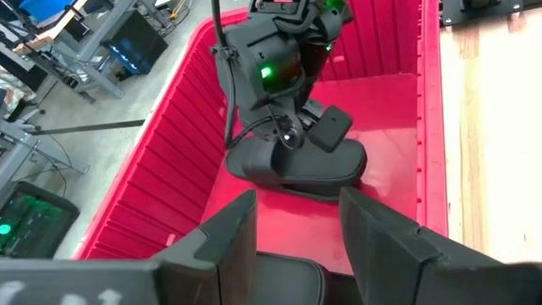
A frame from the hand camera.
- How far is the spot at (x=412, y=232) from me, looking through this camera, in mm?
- 71 millimeters
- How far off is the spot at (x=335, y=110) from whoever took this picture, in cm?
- 40.0 centimeters
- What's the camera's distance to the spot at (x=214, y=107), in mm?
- 650 millimeters
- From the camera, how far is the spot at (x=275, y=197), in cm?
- 58.0 centimeters
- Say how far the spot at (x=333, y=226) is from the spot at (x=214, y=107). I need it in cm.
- 34.5 centimeters
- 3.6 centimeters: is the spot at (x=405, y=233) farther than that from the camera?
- yep
